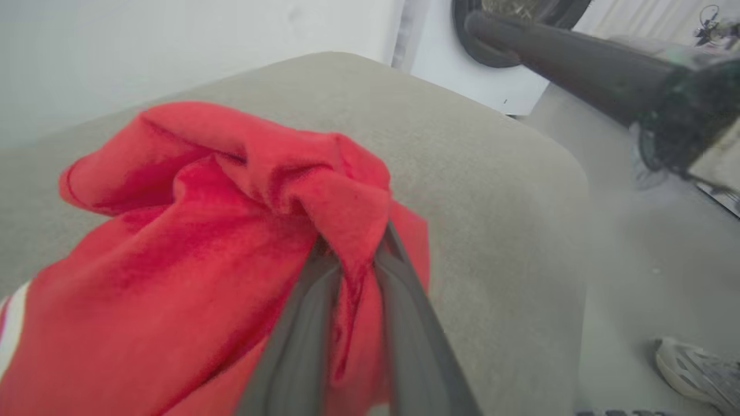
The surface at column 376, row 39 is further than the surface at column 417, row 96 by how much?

Estimated 521 mm.

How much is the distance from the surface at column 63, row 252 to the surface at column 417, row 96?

I'd say 410 mm.

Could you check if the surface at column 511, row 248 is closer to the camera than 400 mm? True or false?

true

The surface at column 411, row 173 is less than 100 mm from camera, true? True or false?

false

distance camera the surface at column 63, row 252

Roughly 157 mm from the viewpoint.

